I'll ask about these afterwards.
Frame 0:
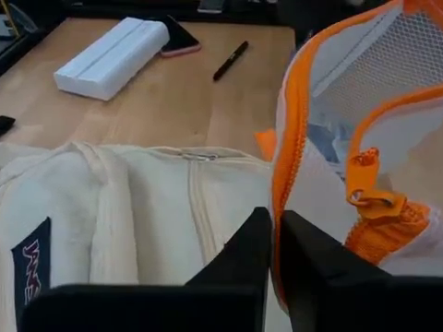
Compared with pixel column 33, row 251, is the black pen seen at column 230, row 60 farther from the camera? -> yes
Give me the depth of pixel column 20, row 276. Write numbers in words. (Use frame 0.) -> one hundred ninety-three millimetres
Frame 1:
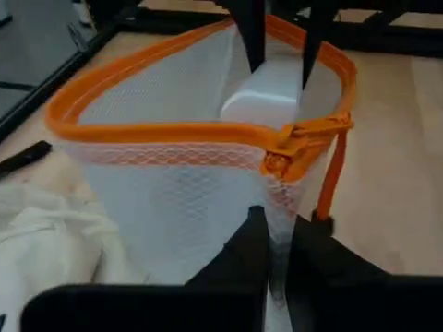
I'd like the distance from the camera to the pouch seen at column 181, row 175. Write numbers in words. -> one hundred twenty-four millimetres
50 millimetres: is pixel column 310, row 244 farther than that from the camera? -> yes
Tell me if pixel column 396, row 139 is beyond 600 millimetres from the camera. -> no
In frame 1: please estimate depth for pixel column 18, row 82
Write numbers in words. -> two thousand five hundred fifty-three millimetres
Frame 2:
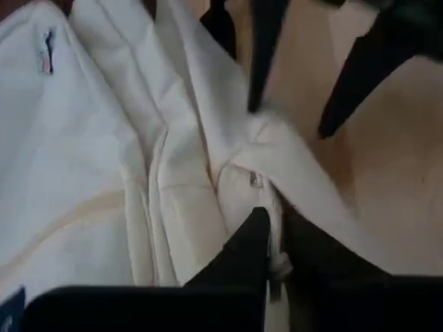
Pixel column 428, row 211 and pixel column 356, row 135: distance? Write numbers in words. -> seventy-three millimetres
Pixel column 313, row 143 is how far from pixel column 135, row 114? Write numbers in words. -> one hundred thirty-seven millimetres
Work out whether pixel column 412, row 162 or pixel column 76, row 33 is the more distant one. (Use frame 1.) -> pixel column 76, row 33
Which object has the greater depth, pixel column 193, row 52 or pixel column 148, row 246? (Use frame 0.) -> pixel column 193, row 52
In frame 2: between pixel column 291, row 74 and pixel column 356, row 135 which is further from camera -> pixel column 291, row 74
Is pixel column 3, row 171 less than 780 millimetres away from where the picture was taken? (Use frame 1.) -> yes
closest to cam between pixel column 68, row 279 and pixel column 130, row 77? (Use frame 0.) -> pixel column 68, row 279
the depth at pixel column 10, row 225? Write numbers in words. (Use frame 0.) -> two hundred six millimetres
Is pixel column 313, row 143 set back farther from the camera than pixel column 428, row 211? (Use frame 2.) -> yes
